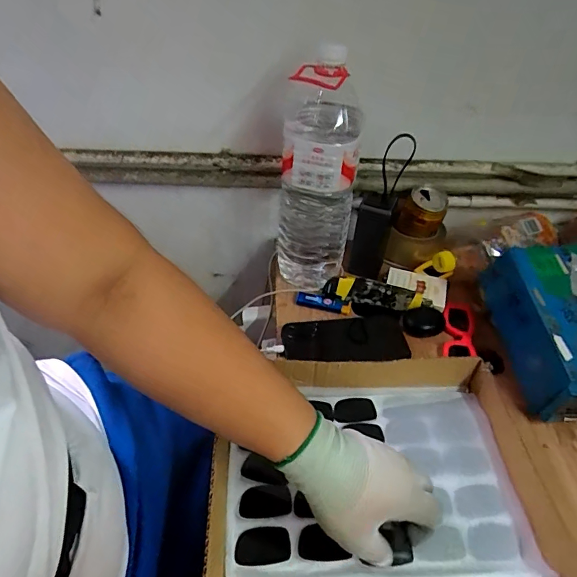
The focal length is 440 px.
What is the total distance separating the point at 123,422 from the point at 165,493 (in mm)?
84

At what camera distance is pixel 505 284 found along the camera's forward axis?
0.56 meters

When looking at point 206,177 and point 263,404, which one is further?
point 206,177

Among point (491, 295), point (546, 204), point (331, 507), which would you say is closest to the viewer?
point (331, 507)

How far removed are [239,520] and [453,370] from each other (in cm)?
28.9

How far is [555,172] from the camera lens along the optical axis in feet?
2.40

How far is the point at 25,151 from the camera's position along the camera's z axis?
253 mm

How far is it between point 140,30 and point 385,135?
0.37 m

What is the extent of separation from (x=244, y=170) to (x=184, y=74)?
0.515ft

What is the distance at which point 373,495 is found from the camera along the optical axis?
35.0cm

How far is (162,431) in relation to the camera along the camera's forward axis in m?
0.47

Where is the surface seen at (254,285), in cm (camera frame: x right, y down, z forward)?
(-6.7, -0.6, 86.7)

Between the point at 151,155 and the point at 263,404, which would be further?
the point at 151,155

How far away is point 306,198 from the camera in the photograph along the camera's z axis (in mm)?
592

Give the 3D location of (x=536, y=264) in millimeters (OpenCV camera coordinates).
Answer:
(303, -29, 535)

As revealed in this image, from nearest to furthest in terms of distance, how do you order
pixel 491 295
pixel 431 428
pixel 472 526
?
pixel 472 526, pixel 431 428, pixel 491 295

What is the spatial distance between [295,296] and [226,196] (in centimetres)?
20.2

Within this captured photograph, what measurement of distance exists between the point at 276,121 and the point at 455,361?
0.39 metres

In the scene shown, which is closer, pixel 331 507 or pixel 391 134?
pixel 331 507

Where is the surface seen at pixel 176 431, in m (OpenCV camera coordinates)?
(-0.121, 0.154, 0.472)

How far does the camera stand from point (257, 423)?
351 mm

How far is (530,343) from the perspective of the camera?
0.53m

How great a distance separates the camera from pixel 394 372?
512 millimetres
